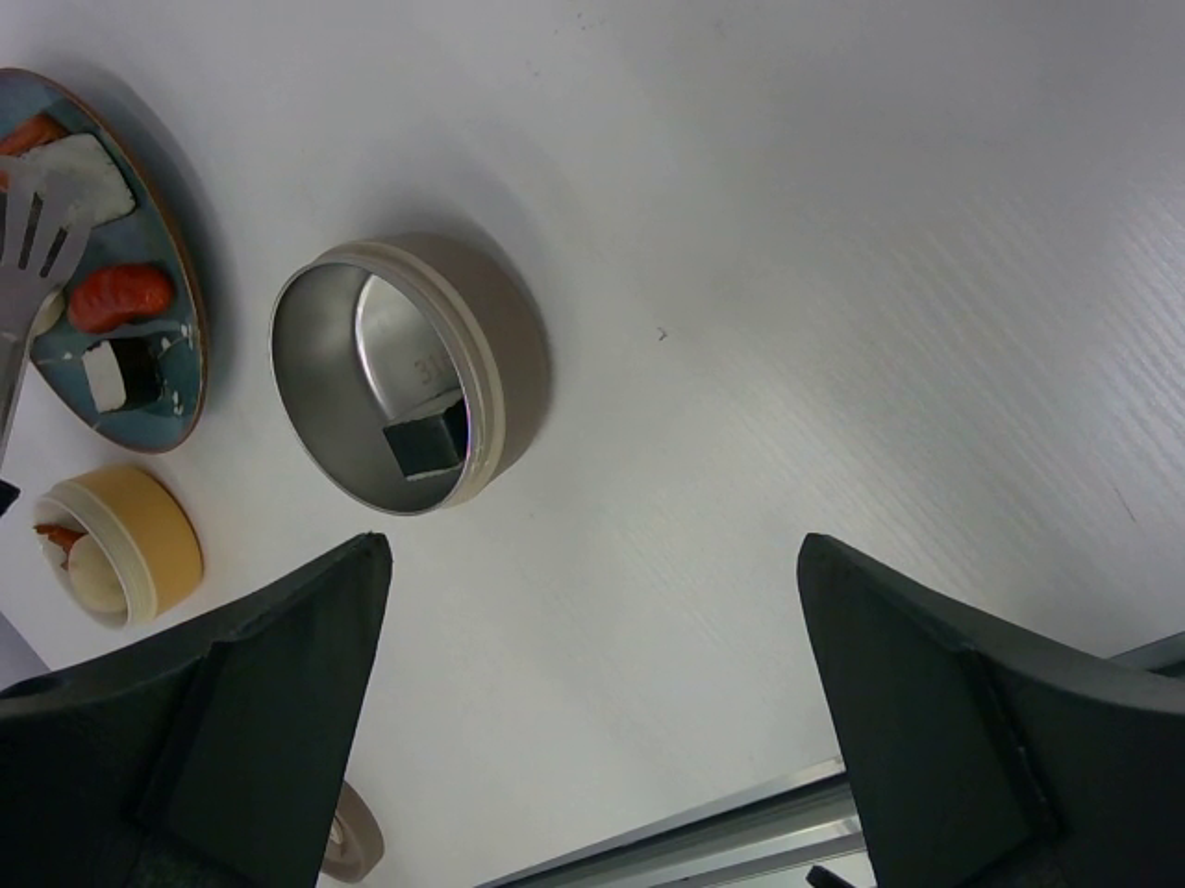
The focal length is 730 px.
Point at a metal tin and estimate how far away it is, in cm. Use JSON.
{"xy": [397, 328], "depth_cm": 34.0}
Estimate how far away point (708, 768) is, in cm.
36.1
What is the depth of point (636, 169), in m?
0.26
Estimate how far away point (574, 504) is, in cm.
33.4
